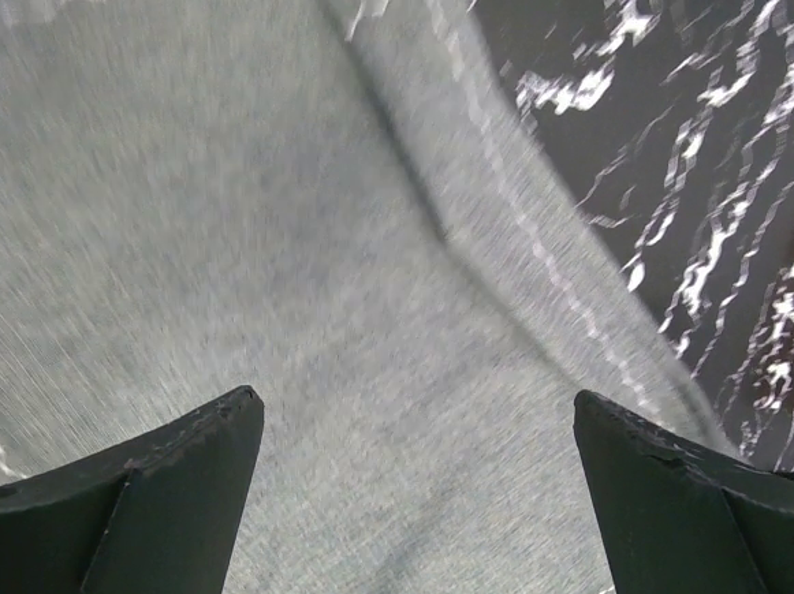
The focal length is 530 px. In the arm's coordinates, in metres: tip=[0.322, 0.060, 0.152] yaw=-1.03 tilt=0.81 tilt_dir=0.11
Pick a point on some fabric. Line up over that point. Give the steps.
Fabric: at (291, 198)
Going straight down, the gripper lands at: (316, 331)
Offset right in the picture: about -0.011 m
Offset up in the picture: about 0.067 m
Picture right, in the arm's axes = (cos(yaw), sin(yaw)) = (cos(-1.03), sin(-1.03)) = (0.515, -0.857)
Picture up, in the arm's axes = (-sin(yaw), cos(yaw)) = (0.857, 0.515)
Move = offset right * picture right + offset up * picture up = -0.011 * (0.515, -0.857) + 0.067 * (0.857, 0.515) = (0.052, 0.044) m
Goal = tip + move = (0.322, 0.060) + (0.052, 0.044) = (0.374, 0.104) m
Distance to move = sqrt(0.052^2 + 0.044^2) = 0.068 m
Lined up already (within 0.02 m)? 0.068 >= 0.02, so no
